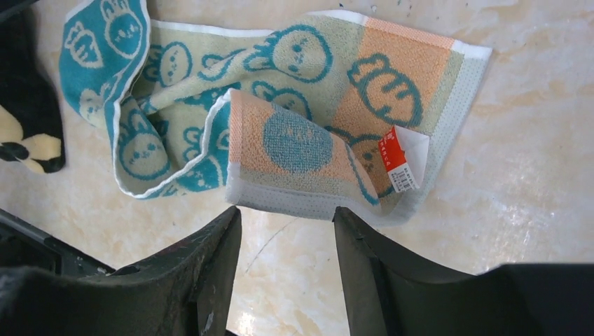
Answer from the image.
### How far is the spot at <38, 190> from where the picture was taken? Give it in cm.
The camera is 43.3 centimetres from the spot at <38, 190>.

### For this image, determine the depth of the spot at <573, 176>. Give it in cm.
Approximately 17.8 centimetres.

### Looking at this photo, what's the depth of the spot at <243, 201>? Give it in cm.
It's about 15.3 centimetres away.

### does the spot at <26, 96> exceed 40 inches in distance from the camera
No

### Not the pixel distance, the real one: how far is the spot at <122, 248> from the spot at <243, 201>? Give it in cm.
About 28.7 centimetres apart.

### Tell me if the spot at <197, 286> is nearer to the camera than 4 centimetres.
No

